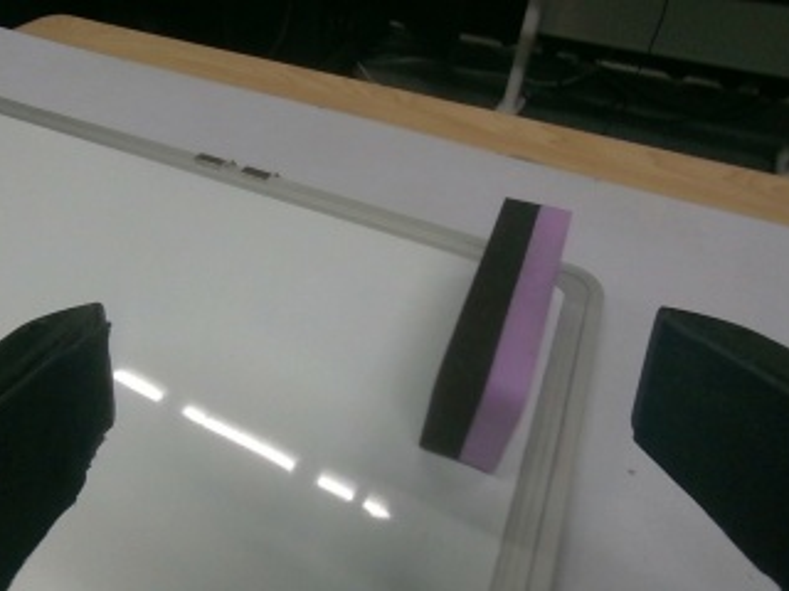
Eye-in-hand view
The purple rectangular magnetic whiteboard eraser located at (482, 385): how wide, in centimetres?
~2.7cm
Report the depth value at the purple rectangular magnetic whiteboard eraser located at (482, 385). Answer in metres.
~0.166m
